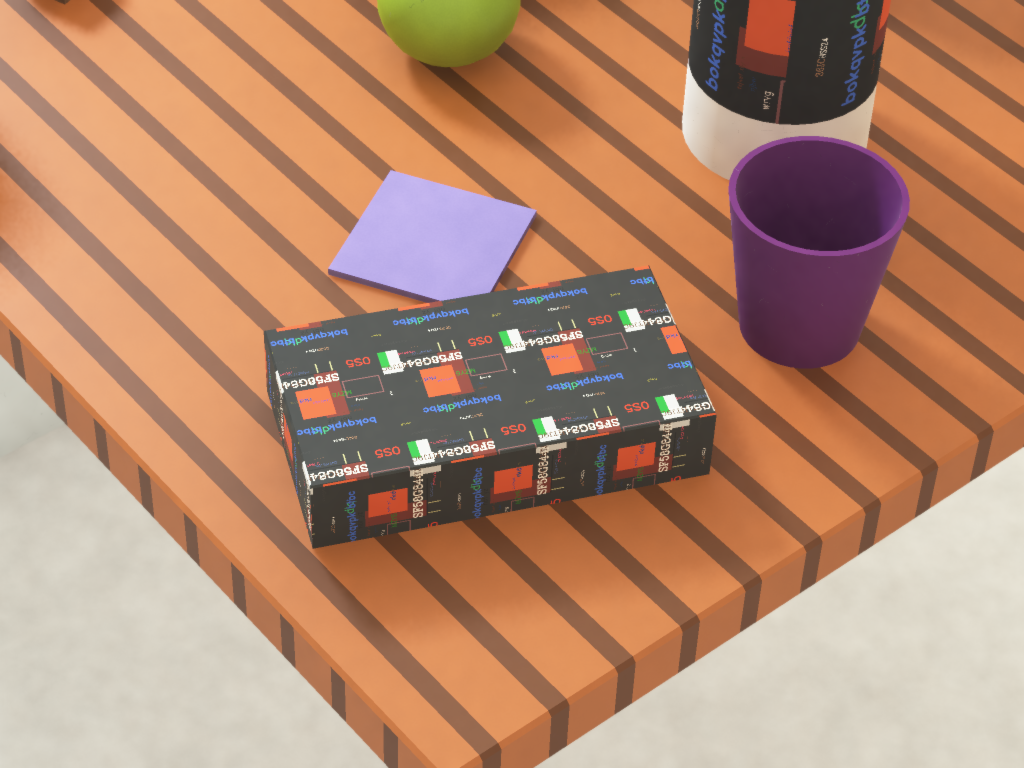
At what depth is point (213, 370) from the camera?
3.622ft

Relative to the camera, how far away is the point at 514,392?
3.437 ft

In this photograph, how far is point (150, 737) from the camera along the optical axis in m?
2.098

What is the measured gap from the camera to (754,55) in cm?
114.3

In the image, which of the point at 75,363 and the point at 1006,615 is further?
the point at 1006,615

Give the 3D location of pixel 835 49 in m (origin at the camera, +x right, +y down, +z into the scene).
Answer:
(0.142, -0.147, 1.139)

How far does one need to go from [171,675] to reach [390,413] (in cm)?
115.3

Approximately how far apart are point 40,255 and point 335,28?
0.208m

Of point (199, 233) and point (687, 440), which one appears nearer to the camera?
point (687, 440)

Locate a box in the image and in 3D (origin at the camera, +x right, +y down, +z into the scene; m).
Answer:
(486, 405), at (-0.010, 0.009, 1.042)

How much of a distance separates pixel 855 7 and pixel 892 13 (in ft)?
0.559

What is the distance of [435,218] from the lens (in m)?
1.170

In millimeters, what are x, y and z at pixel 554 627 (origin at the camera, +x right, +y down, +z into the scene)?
(17, 95, 1011)

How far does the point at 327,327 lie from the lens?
1071 mm

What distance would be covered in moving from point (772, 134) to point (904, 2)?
16.8 cm

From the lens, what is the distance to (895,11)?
4.240 feet

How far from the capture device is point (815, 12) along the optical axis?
1.121m
